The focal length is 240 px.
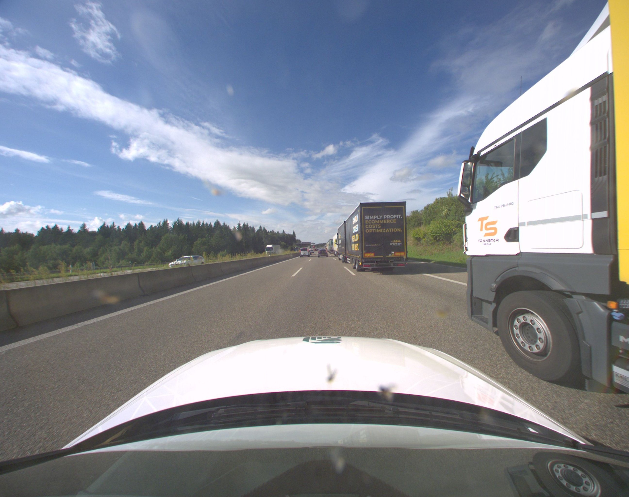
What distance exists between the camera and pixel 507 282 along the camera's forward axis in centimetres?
341

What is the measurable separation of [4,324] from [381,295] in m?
8.84

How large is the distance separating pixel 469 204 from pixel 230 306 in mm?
6146

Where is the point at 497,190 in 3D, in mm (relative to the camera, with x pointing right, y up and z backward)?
(2523, 791, -3334)

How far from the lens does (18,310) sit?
5.18 meters

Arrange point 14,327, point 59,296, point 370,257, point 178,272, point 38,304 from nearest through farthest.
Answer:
1. point 14,327
2. point 38,304
3. point 59,296
4. point 178,272
5. point 370,257

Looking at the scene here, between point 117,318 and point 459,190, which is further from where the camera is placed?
point 117,318

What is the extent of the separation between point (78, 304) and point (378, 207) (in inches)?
488

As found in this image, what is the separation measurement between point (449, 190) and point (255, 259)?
20.5m

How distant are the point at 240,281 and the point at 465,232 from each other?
1033 centimetres

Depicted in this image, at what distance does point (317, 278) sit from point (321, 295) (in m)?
4.64

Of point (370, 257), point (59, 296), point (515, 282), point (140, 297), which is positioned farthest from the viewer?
point (370, 257)

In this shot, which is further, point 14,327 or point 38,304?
point 38,304

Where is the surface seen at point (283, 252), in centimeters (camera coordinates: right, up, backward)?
(-670, -110, -4482)

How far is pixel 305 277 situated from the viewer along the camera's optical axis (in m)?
12.9

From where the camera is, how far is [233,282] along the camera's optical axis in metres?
11.5

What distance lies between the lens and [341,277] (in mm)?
12653

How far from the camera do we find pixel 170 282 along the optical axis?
10.2 meters

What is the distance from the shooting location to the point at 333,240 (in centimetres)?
6503

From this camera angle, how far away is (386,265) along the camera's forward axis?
44.0 feet

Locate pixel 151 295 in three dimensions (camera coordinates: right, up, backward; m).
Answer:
(-6.03, -1.73, -8.45)

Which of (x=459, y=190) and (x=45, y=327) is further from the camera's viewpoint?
(x=45, y=327)

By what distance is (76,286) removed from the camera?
648 centimetres
